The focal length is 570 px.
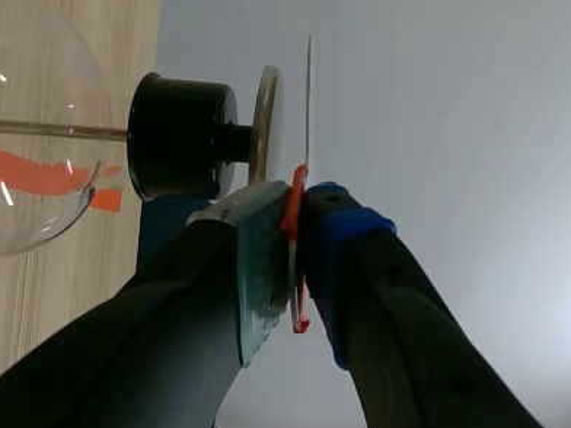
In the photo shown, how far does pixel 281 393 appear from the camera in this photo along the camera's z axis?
8.240ft

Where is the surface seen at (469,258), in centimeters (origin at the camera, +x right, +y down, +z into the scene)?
(52.3, 12.7, 158.1)

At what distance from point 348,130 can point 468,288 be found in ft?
2.442

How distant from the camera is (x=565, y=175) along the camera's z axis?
4.244 ft

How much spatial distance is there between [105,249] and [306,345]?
1.768 m

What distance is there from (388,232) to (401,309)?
1.02 inches

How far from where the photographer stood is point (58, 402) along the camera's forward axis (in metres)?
0.064

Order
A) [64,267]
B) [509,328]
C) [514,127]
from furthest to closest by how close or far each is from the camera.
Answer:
[509,328], [514,127], [64,267]

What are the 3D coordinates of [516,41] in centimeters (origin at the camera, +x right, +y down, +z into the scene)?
(44.1, -33.1, 103.7)

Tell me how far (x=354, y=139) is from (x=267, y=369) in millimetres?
1362

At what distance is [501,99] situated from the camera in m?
1.147

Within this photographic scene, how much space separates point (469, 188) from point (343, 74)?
0.459 metres

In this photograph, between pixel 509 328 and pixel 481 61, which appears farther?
pixel 509 328

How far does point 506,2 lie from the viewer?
977 mm

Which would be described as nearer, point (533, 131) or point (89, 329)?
point (89, 329)

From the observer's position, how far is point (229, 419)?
9.080 ft

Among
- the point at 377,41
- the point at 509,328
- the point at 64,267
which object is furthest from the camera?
the point at 509,328

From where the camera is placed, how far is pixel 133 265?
563 millimetres

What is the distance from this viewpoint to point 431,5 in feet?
3.271

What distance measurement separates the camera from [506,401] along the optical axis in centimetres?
6.3

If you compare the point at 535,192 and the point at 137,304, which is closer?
the point at 137,304

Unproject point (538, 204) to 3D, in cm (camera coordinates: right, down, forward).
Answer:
(63.8, -2.3, 138.1)

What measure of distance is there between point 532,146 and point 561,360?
45.06 inches
